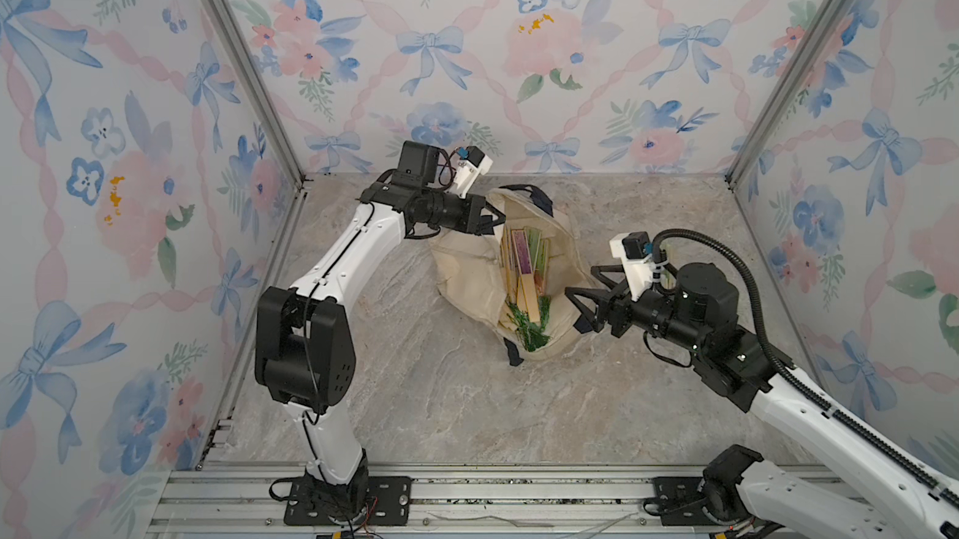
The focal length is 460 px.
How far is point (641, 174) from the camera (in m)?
1.273
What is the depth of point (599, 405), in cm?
86.3
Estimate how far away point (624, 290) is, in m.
0.654
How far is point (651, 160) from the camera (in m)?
1.237
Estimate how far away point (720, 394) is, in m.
0.557
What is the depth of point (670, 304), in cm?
64.3
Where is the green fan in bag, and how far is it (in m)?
(534, 334), 0.922 m
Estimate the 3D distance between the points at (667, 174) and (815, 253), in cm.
41.2
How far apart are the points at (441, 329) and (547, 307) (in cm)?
22.6
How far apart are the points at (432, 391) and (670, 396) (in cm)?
45.4
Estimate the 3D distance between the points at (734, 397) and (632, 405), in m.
0.338
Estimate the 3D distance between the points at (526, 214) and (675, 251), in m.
0.459
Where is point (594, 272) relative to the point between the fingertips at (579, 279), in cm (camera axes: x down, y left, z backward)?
-0.8, -2.9, -2.3
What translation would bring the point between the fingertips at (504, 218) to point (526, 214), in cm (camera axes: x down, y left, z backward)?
-0.8, -4.0, 0.3
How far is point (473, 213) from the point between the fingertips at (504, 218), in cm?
10.2
